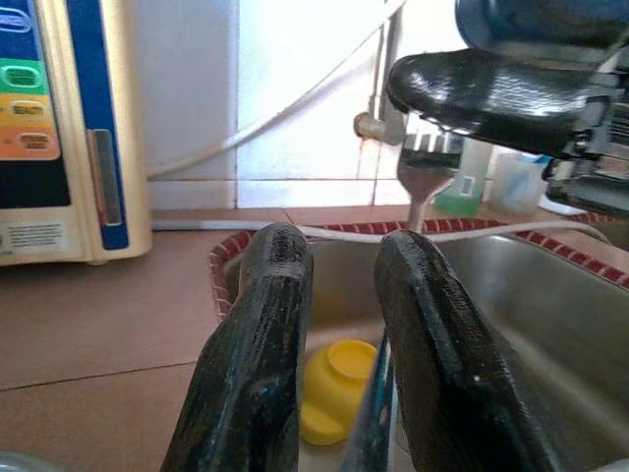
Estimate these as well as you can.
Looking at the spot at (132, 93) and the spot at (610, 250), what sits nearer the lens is the spot at (132, 93).
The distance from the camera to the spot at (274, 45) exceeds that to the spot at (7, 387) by 229 millimeters.
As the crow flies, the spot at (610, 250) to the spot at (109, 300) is 562 millimeters.
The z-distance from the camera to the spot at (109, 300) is 288 millimeters.
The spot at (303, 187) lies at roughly 517 millimeters from the camera.
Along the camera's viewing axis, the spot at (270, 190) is 501 millimeters out.
